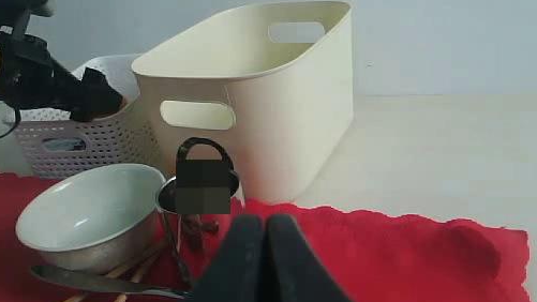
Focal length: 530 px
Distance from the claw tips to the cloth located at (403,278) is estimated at 27 centimetres.
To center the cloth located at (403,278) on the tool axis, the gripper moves 10 centimetres to the right and 16 centimetres down.
